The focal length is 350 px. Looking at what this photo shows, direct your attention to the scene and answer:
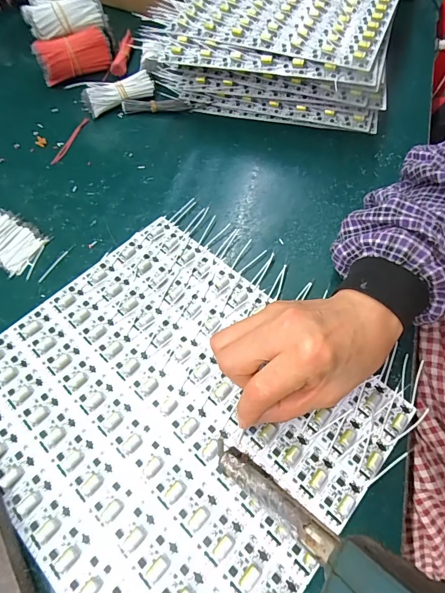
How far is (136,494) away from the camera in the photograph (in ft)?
0.804

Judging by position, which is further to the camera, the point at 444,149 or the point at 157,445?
the point at 444,149

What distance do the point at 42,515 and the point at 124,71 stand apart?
1.757 feet

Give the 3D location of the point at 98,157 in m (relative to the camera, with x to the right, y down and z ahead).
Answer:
(-0.146, -0.165, 0.425)

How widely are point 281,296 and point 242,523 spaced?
0.173 m

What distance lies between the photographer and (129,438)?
260 mm

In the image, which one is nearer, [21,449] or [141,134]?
[21,449]

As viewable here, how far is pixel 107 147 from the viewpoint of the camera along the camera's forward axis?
17.21 inches

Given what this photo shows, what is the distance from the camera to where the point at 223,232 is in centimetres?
35.4

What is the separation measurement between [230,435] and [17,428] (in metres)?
0.157

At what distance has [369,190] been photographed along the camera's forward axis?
0.370m

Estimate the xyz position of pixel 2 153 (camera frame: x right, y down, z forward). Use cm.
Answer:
(-26.0, -17.1, 43.2)

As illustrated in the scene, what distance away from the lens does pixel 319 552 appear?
0.152m

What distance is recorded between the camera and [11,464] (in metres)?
0.260

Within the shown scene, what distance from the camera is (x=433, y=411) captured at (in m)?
0.319

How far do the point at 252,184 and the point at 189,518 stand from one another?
1.028 feet

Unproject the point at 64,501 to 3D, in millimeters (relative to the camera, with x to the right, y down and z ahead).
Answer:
(-105, 137, 247)

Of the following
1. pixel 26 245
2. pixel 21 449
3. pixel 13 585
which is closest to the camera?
pixel 13 585

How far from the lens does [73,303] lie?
0.323 m

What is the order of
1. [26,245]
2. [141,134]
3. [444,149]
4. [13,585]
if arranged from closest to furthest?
[13,585] < [444,149] < [26,245] < [141,134]

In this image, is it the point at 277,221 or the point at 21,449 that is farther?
the point at 277,221

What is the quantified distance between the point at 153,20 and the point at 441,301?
46.6cm

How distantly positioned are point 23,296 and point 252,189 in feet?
0.818
